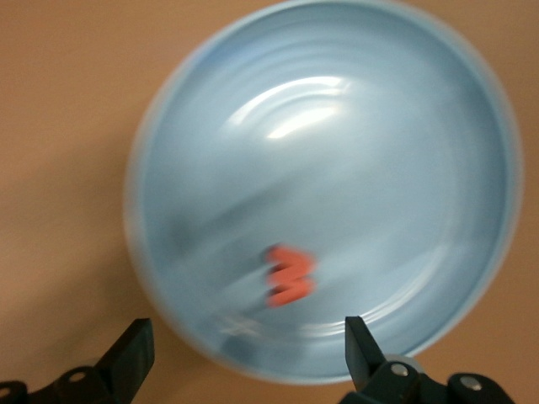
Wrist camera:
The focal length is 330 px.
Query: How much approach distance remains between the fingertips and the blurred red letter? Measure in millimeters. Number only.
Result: 22
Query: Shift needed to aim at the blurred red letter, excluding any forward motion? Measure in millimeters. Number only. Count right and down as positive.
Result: (21, -16)
